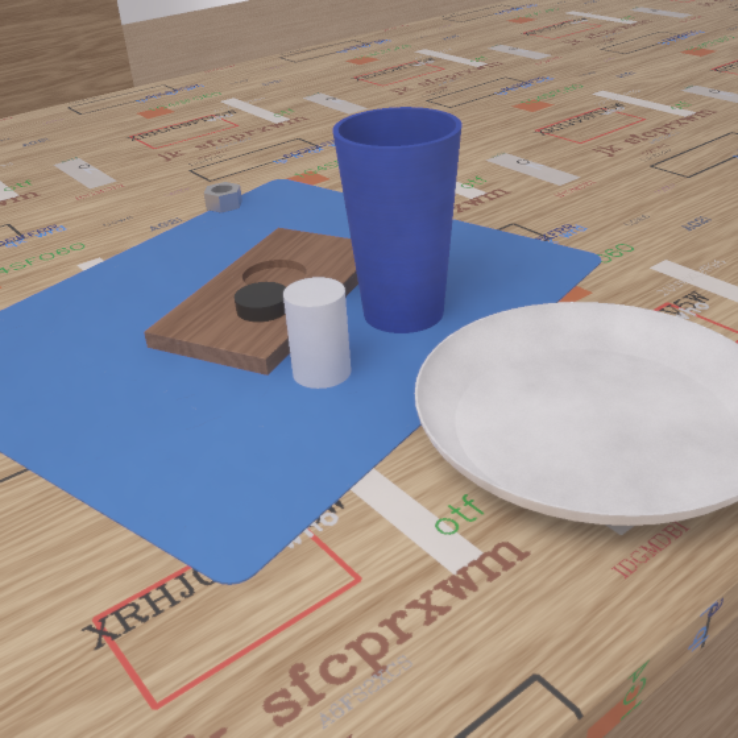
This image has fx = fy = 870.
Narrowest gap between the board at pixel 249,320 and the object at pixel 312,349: 1.0 cm
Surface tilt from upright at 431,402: 48°
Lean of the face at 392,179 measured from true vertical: 5°
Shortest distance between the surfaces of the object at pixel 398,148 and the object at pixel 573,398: 3.6 cm
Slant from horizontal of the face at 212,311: 0°
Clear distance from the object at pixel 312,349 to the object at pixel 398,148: 3.2 cm
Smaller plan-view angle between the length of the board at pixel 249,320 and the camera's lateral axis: 65°
